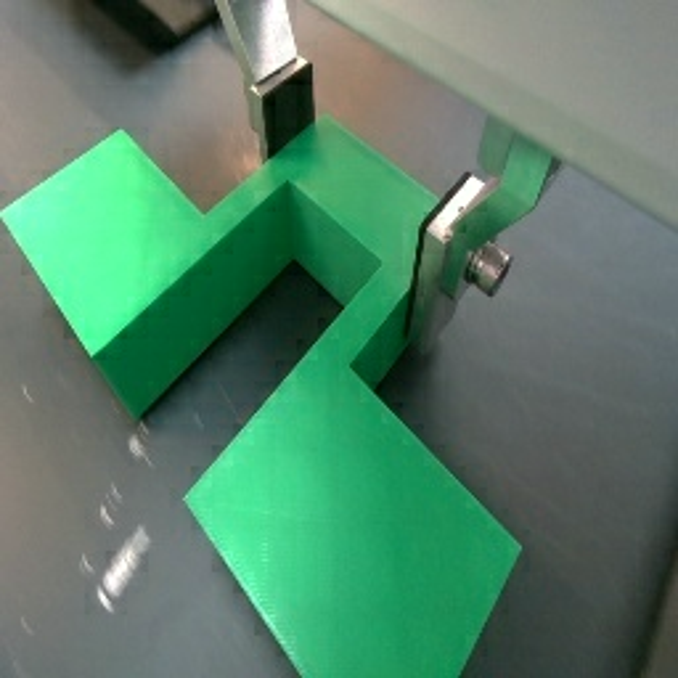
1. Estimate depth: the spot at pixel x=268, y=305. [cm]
15.5cm
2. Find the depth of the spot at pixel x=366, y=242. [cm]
14.0cm
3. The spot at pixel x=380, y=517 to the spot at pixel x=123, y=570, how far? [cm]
7.4cm
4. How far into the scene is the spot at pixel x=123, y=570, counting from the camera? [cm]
11.6cm
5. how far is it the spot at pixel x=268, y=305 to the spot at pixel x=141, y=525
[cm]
6.9cm
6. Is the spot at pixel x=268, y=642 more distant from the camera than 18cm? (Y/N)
N
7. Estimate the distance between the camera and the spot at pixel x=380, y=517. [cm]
10.2cm
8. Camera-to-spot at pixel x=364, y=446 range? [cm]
10.9cm
